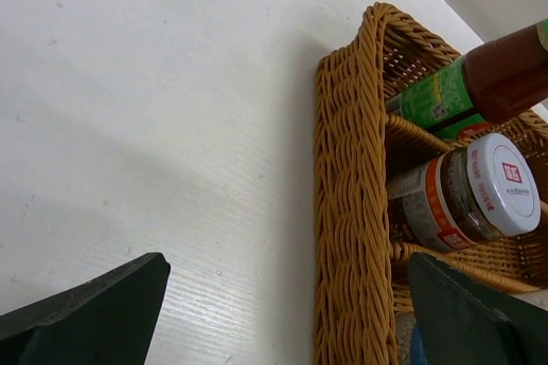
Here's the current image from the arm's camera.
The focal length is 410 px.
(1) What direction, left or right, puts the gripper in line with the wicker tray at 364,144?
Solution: right
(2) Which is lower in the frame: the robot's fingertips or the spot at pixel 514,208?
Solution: the robot's fingertips
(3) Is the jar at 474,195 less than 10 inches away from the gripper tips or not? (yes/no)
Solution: yes
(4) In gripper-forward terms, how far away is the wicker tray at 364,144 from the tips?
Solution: 4.0 inches
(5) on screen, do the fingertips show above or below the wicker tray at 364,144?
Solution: below
